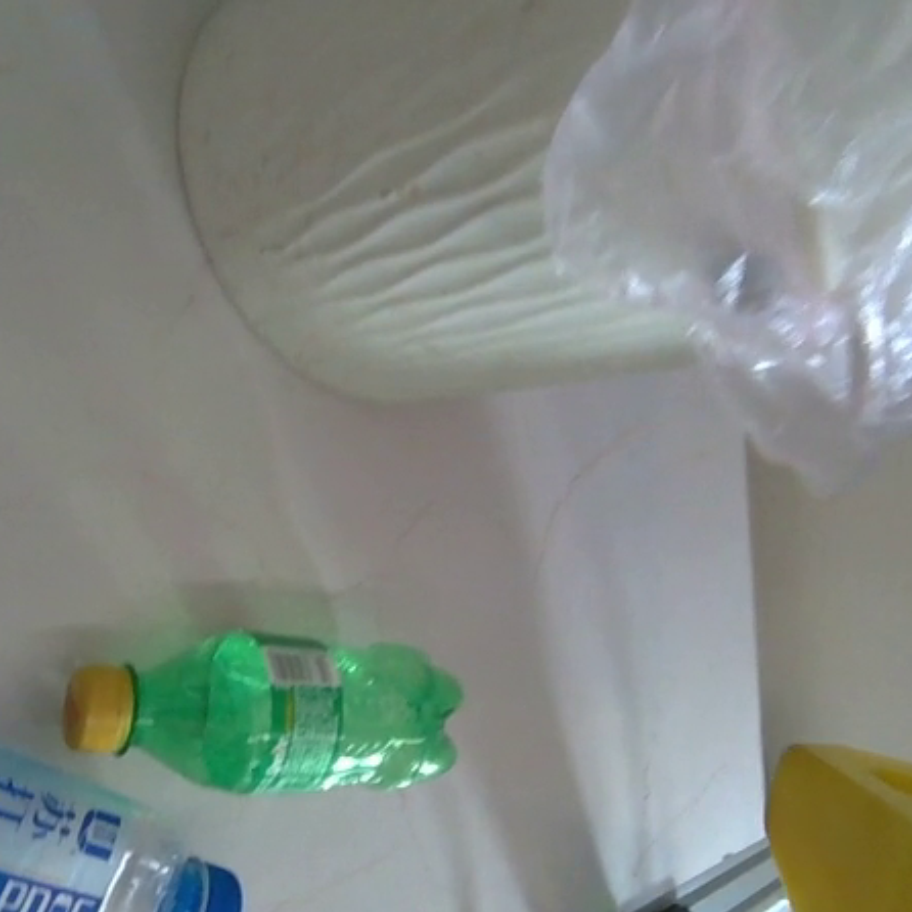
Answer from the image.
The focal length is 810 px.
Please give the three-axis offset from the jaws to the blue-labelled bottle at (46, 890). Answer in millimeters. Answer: 94 millimetres to the left / 133 millimetres down / 88 millimetres forward
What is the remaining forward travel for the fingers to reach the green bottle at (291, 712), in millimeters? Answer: approximately 160 millimetres
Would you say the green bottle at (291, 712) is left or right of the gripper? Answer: left
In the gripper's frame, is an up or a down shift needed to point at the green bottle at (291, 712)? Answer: down
